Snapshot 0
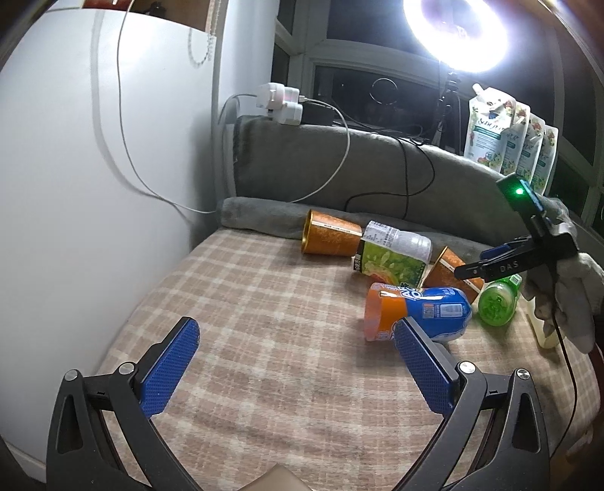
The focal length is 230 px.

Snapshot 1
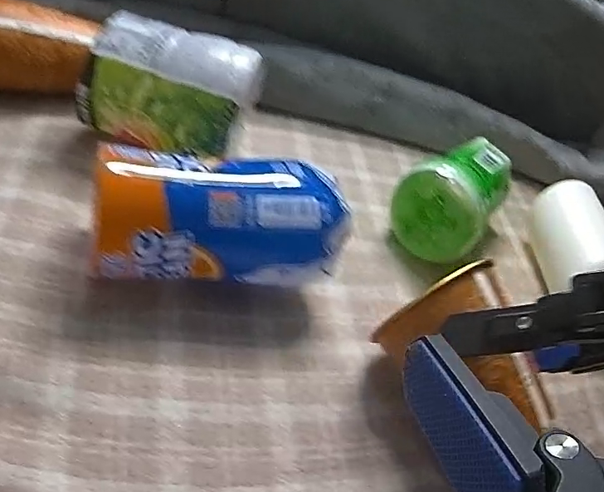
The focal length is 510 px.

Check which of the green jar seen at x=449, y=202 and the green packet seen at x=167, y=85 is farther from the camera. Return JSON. {"answer": "green jar"}
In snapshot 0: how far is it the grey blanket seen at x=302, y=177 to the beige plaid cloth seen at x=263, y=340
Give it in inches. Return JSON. {"answer_in": 11.7}
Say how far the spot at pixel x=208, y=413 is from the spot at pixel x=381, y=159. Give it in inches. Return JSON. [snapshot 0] {"answer_in": 16.8}
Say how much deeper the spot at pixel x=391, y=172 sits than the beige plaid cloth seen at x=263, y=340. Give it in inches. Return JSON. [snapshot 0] {"answer_in": 5.4}
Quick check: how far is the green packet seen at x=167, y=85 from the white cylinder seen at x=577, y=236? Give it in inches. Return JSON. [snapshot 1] {"answer_in": 12.2}
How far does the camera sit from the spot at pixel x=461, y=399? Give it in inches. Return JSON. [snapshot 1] {"answer_in": 3.7}
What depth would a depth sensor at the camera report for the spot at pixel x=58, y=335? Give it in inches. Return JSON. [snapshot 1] {"answer_in": 8.1}
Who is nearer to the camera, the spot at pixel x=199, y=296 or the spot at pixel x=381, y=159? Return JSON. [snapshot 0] {"answer": "spot at pixel x=199, y=296"}
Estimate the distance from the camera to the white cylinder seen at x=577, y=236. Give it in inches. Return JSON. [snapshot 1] {"answer_in": 13.7}
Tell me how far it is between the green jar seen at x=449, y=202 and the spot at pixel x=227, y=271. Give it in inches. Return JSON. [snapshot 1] {"answer_in": 6.1}
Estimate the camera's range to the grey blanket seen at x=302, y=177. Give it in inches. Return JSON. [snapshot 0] {"answer_in": 16.3}
